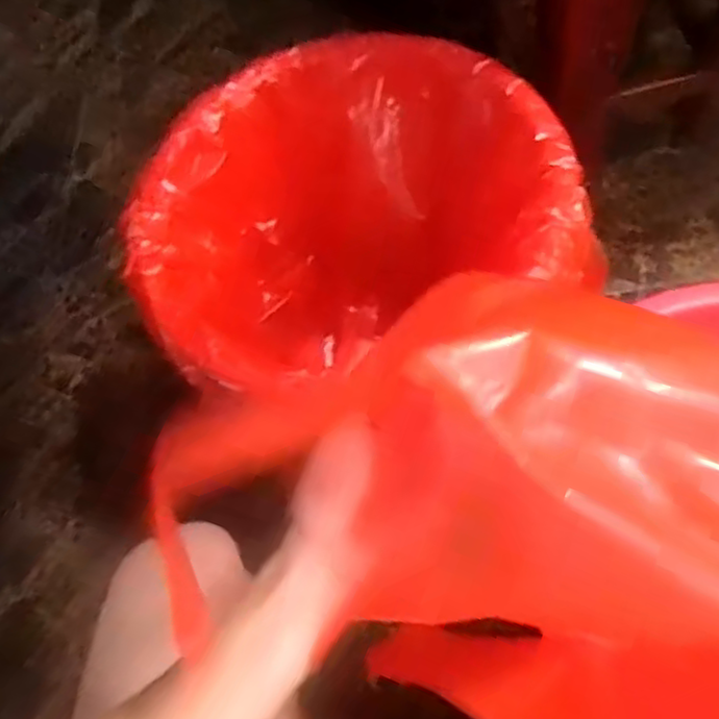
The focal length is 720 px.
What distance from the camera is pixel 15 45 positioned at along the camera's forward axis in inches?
47.53

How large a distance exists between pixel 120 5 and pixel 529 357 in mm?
1266

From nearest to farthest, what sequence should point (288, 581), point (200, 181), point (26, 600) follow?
point (288, 581) < point (200, 181) < point (26, 600)

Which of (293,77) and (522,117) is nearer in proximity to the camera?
(522,117)

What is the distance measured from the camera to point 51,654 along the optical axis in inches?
35.16

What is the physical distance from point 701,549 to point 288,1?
124.6 cm

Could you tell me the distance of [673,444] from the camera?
0.29 m

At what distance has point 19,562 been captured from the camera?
36.12 inches

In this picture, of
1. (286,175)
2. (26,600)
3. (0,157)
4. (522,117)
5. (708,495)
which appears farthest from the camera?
(0,157)

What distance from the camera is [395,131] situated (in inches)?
27.89

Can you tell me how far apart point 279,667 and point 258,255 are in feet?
1.54

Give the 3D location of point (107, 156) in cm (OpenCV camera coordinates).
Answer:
(-38.8, -32.3, 114.4)

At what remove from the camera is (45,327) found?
102.7 centimetres

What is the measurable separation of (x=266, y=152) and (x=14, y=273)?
0.53 m

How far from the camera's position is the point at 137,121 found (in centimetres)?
116.3

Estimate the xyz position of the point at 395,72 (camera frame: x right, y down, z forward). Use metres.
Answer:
(0.036, -0.281, 0.672)

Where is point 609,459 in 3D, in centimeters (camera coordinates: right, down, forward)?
(10.5, 4.0, 29.6)

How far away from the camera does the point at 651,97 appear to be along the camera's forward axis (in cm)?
95.4

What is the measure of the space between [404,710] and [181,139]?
592 mm

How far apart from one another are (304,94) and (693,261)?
0.54 metres

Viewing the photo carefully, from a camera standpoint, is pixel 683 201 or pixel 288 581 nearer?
pixel 288 581

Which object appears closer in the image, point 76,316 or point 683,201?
point 683,201

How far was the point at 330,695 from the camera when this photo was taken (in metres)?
0.75
